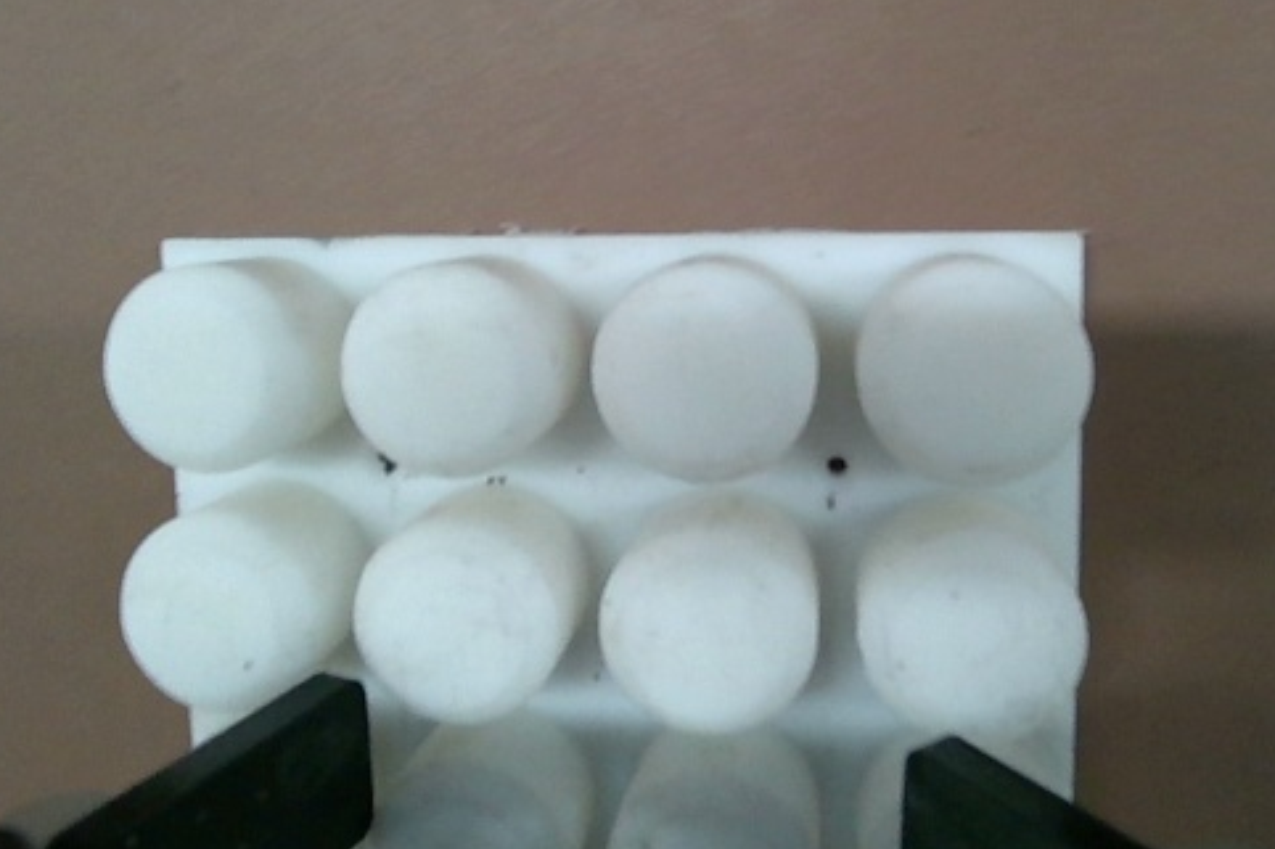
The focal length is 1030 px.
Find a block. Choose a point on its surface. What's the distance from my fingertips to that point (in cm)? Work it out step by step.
Where the fingertips would meet: at (663, 657), depth ≈ 16.4 cm
Block: at (662, 530), depth ≈ 12.7 cm
Ahead = object depth - fingertip depth = 12.7 - 16.4 = -3.7 cm
Right of the fingertips ≈ 0.2 cm
Down from the fingertips ≈ -2.9 cm
Distance = √(ahead² + right² + down²) = √((-3.7)² + 0.2² + (-2.9)²) = 4.7 cm
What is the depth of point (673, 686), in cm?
12.1
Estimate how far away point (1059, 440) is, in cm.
11.5
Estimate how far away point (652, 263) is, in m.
0.13
